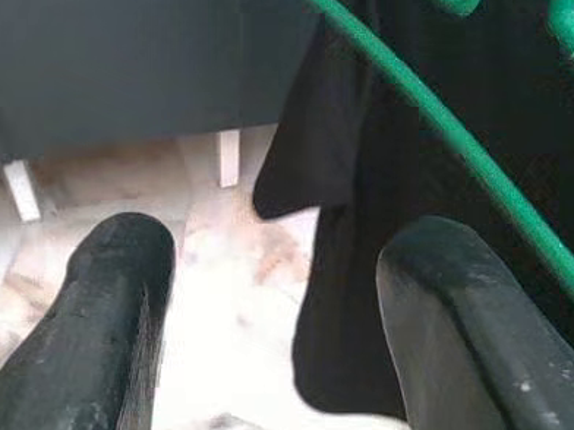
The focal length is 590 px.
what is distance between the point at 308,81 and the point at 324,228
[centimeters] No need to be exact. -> 16 cm
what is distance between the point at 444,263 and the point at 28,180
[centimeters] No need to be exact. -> 109 cm
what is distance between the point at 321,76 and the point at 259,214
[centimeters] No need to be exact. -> 14 cm
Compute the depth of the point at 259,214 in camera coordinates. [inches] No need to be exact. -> 20 in
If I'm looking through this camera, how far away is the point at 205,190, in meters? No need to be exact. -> 1.24 m
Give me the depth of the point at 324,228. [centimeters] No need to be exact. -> 55 cm
